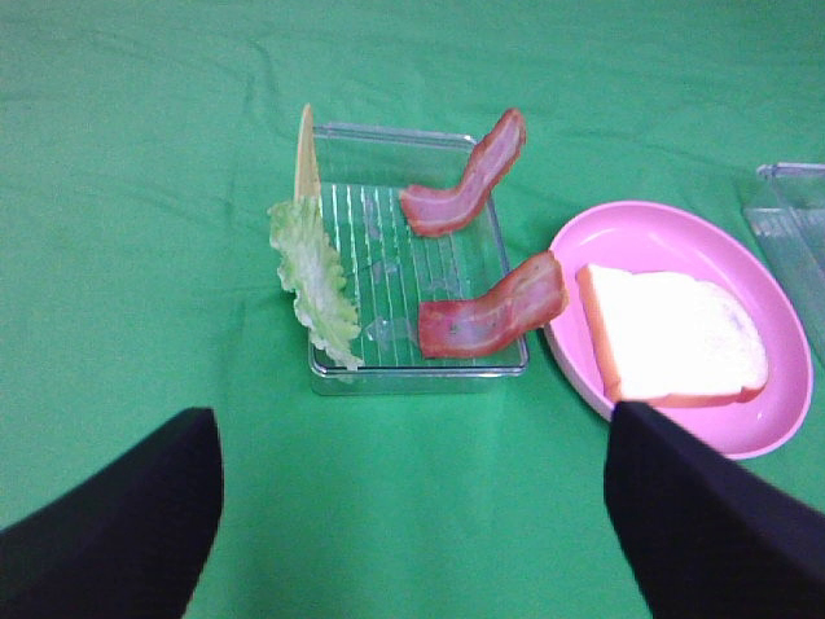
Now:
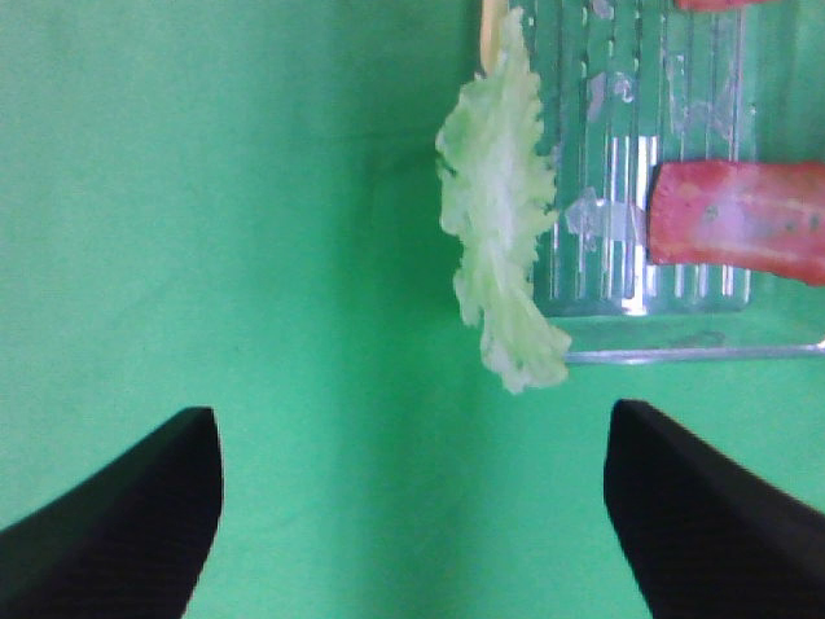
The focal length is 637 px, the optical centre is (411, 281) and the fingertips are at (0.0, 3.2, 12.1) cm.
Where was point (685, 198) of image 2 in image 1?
[436, 319]
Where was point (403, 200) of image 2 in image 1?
[264, 321]
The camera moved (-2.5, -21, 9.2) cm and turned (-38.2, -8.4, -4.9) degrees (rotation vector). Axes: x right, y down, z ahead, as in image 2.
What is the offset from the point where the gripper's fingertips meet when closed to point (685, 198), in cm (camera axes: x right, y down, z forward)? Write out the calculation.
In image 1: (436, 319)
Lens distortion: small
With the camera's turn undone = (436, 319) rotated by (38.2, 8.4, 4.9) degrees = (568, -158)
Shift in y = -158 - 198 = -356 px
Pixels from centre = -158 - 281 = -439 px
Depth = (focal length * move down - pixels from centre * move ahead) / shift = (637 * (-21) - (-439) * 9.2) / (-356) = (-13377 - (-4038.8)) / (-356) = -9338.2 / (-356) = 26.2 cm
Right of the camera = (x - centre x) * depth / focal length = (685 - 411) * 26.2 / 637 = 11.3 cm
Down from the camera = (y - centre y) * depth / focal length = (198 - 281) * 26.2 / 637 = -3.4 cm
Offset = (right, down, depth) - fingertips = (11.3, -3.4, 26.2) - (0.0, 3.2, 12.1) = (11.3, -6.6, 14.1) cm
Between the fingers? no
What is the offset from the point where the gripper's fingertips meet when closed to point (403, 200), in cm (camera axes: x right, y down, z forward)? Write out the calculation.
In image 1: (264, 321)
Lens distortion: small
With the camera's turn undone = (264, 321) rotated by (38.2, 8.4, 4.9) degrees = (360, -166)
Shift in y = -166 - 200 = -366 px
Pixels from centre = -166 - 281 = -447 px
Depth = (focal length * move down - pixels from centre * move ahead) / shift = (637 * (-21) - (-447) * 9.2) / (-366) = (-13377 - (-4112.4)) / (-366) = -9264.6 / (-366) = 25.3 cm
Right of the camera = (x - centre x) * depth / focal length = (403 - 411) * 25.3 / 637 = -0.3 cm
Down from the camera = (y - centre y) * depth / focal length = (200 - 281) * 25.3 / 637 = -3.2 cm
Offset = (right, down, depth) - fingertips = (-0.3, -3.2, 25.3) - (0.0, 3.2, 12.1) = (-0.3, -6.4, 13.2) cm
Between the fingers? no
